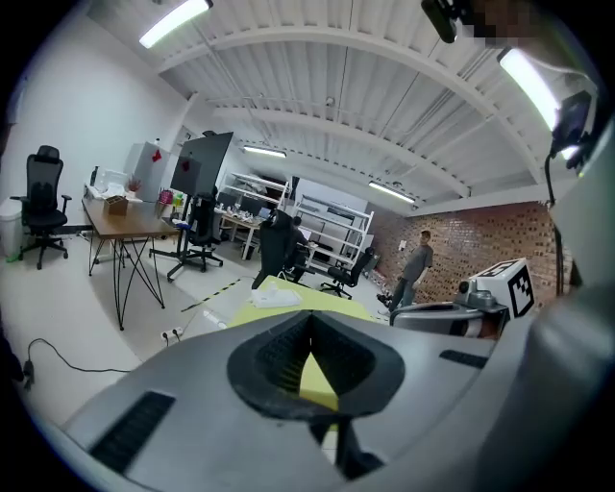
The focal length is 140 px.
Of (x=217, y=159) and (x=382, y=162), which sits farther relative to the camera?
(x=382, y=162)

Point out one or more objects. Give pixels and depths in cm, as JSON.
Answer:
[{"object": "person", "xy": [418, 269], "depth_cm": 197.0}]

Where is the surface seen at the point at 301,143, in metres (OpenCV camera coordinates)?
(-0.170, -2.275, 3.048)

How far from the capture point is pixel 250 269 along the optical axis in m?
2.473

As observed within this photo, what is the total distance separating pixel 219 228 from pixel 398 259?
4.338 m

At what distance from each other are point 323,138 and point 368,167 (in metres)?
1.265

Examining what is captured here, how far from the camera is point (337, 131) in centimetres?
201.5

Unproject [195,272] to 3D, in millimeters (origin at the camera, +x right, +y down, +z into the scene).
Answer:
(-1528, 441, 1648)

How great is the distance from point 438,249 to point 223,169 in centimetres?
554.8

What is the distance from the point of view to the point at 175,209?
75.14 inches

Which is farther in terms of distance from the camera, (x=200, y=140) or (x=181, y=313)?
(x=200, y=140)

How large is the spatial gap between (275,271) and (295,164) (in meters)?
3.587

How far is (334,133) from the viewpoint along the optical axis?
2.061m

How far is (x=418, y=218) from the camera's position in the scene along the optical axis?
338.1 centimetres

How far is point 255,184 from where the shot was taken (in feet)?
15.096

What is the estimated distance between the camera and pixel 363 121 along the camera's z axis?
1.758 meters

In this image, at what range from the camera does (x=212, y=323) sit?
1.056 m

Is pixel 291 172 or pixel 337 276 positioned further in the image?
pixel 291 172
